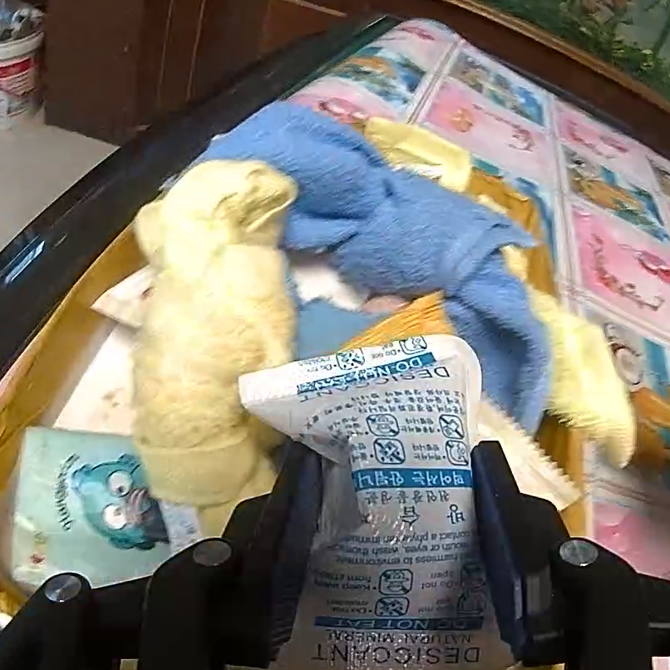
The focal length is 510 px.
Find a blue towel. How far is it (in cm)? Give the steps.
Position in the image: (398, 234)
Edges: (370, 290), (445, 189)
Apparent span = √((445 − 370)² + (290 − 189)²) = 126 px
True span ≈ 5.3 cm
Depth = focal length × true span ÷ apparent span = 510 × 5.3 ÷ 126 = 21.5 cm
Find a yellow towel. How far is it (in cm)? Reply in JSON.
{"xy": [218, 320], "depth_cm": 13.1}
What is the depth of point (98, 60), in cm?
120.3
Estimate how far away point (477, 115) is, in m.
0.484
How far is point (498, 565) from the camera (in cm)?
7.9
